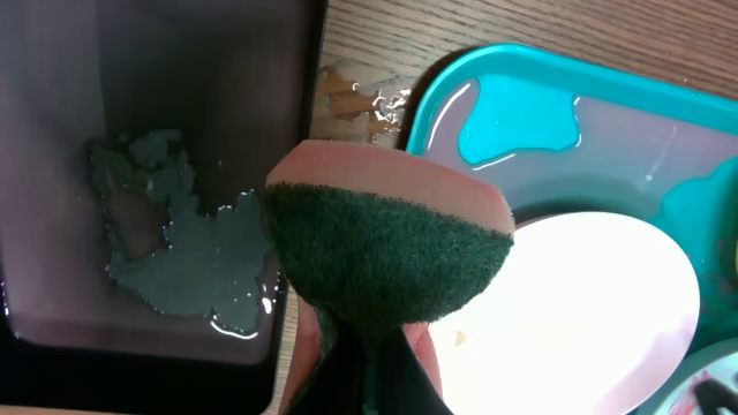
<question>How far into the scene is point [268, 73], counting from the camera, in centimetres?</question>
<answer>20.5 centimetres.</answer>
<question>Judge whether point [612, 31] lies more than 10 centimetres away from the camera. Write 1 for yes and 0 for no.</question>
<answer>1</answer>
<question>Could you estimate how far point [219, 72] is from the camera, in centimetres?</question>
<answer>20.3 centimetres.</answer>
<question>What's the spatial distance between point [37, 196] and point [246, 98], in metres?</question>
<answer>0.139 metres.</answer>
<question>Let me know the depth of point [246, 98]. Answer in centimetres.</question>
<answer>20.9 centimetres.</answer>
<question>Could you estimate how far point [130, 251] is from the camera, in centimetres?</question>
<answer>23.4 centimetres.</answer>
